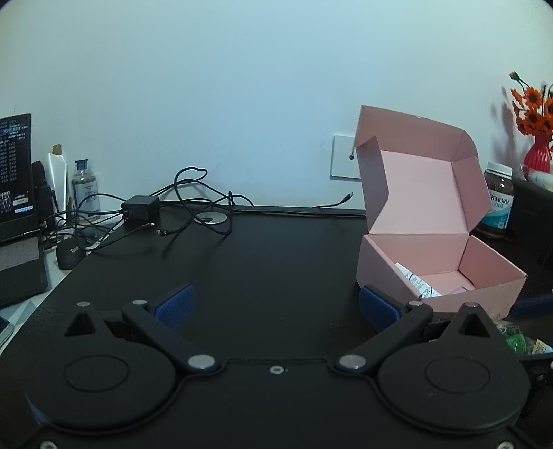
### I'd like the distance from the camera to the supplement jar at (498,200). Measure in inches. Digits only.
15.7

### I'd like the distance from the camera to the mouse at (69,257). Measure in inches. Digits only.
11.8

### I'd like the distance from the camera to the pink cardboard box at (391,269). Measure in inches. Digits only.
8.0

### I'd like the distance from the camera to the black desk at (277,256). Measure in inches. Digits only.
13.6

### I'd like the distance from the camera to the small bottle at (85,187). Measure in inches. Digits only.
18.4

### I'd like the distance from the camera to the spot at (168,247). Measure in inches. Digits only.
13.6

